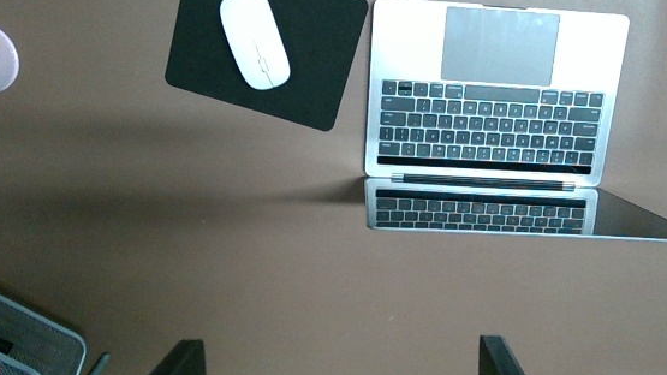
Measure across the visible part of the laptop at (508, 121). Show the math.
Real size ≈ 30.2 cm
Endpoints: (368, 112), (609, 128)
Size in pixels = sqrt((609 - 368)^2 + (128 - 112)^2) = 242 px
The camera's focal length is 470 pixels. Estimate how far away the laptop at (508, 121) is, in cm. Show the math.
Depth = focal length * real size / size in pixels = 470 * 30.2 / 242 = 58.7 cm
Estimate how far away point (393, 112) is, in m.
0.56
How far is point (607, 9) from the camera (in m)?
0.55
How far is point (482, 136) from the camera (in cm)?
57.4
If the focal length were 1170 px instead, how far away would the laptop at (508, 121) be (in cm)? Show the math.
Depth = focal length * real size / size in pixels = 1170 * 30.2 / 242 = 146.0 cm
